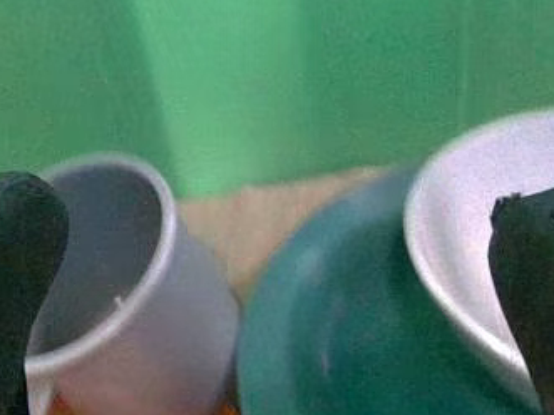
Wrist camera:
1. Compare the depth of the point at x=360, y=235 and the point at x=236, y=96. Which is farther? Reply in plain English.
I think the point at x=236, y=96.
2. Find the depth of the point at x=317, y=86. Give it in centimeters. Reply in plain English.
That's 36.0 cm.
3. Given the point at x=173, y=308 and the point at x=553, y=19, return the one closer to the camera. Reply in plain English.
Going with the point at x=173, y=308.
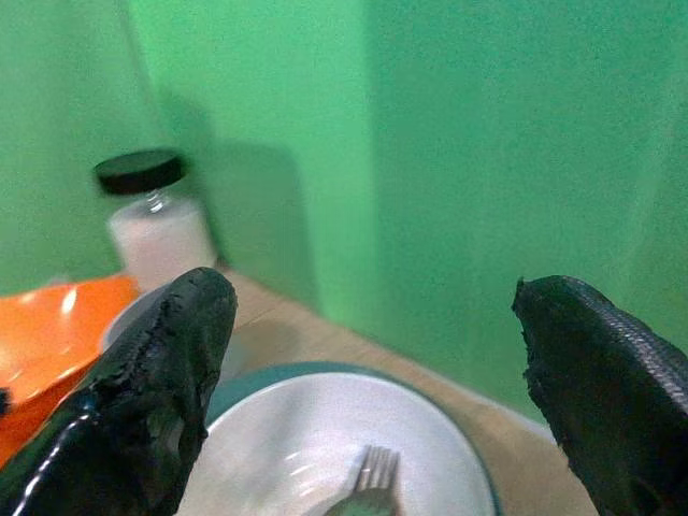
4. Compare the depth of the bowl at pixel x=334, y=441 and the point at x=245, y=284. Which is farther? Reply in plain English.
I think the point at x=245, y=284.
5. Find the depth of the point at x=170, y=163. Give it in centimeters. Reply in plain English.
That's 48.0 cm.
6. Given the point at x=299, y=151 and the point at x=292, y=298, return the one closer to the camera. Reply in plain English.
Going with the point at x=299, y=151.
